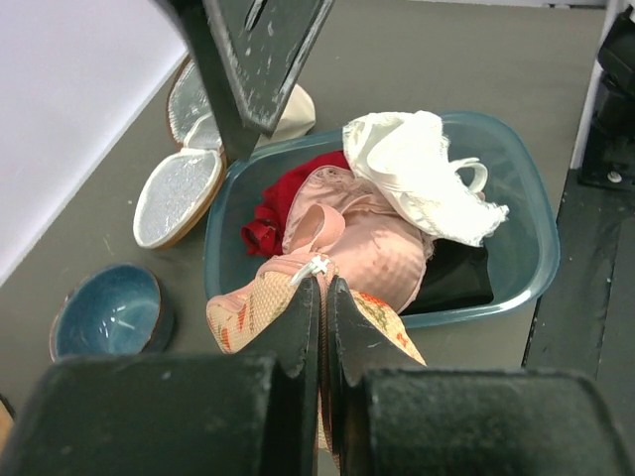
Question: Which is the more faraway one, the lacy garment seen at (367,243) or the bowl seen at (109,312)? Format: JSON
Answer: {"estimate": "bowl"}

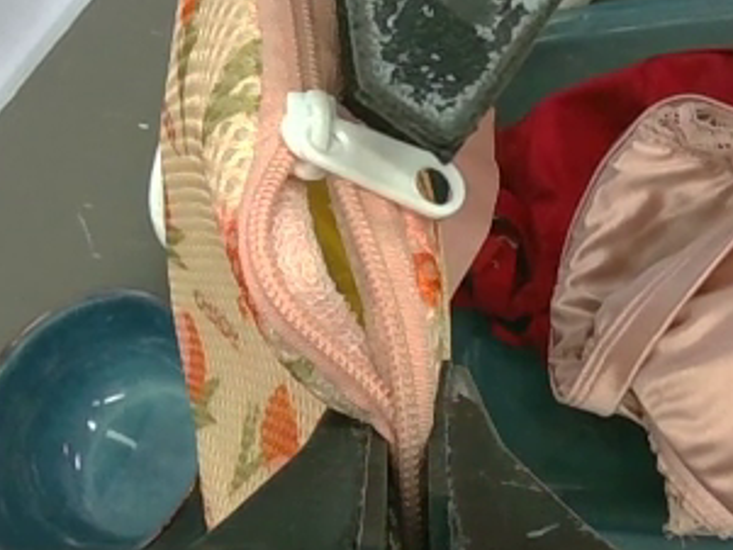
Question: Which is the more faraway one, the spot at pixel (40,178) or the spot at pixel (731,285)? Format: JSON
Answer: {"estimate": "spot at pixel (40,178)"}

